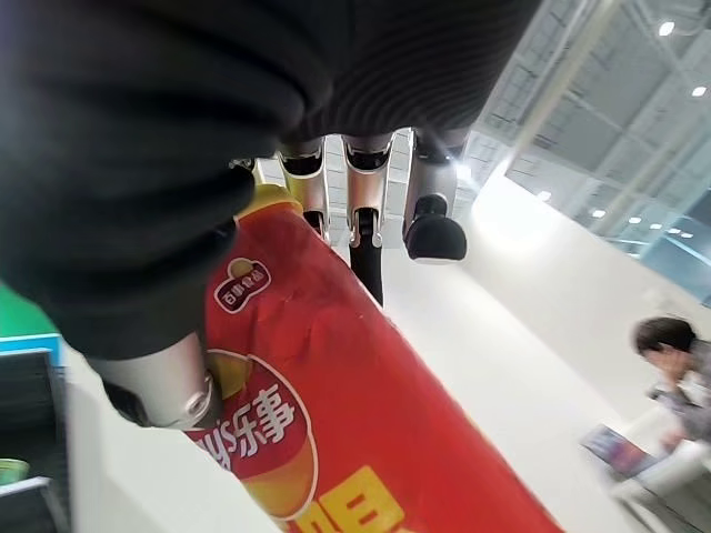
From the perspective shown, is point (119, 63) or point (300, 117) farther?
point (300, 117)

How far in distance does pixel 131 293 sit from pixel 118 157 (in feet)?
0.093

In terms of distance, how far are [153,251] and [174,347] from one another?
0.043 meters

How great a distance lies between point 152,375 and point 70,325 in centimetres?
3.4

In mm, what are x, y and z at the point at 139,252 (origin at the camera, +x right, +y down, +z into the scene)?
(-39, -6, 70)

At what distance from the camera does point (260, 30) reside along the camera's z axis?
5.5 cm

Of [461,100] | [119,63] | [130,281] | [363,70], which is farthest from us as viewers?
[461,100]

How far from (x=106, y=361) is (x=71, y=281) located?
0.105ft

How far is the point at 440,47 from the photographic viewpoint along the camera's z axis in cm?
9.3

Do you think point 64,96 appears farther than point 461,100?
No

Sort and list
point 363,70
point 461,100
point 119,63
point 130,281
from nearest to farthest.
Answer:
point 119,63
point 130,281
point 363,70
point 461,100

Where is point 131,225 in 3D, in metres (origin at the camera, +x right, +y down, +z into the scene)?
(-0.039, -0.011, 0.067)

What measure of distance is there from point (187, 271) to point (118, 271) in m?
0.013

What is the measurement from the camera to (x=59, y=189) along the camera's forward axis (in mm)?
63

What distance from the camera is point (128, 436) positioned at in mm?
951

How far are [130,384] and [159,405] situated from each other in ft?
0.094

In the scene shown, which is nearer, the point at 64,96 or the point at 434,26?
the point at 64,96

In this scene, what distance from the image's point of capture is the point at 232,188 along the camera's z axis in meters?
0.076

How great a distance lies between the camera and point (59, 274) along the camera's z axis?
7.1cm

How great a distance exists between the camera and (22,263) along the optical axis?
6.8 cm

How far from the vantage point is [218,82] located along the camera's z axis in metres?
0.057

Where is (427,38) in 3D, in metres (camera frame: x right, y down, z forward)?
(0.022, -0.061, 0.087)

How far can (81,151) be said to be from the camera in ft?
0.196
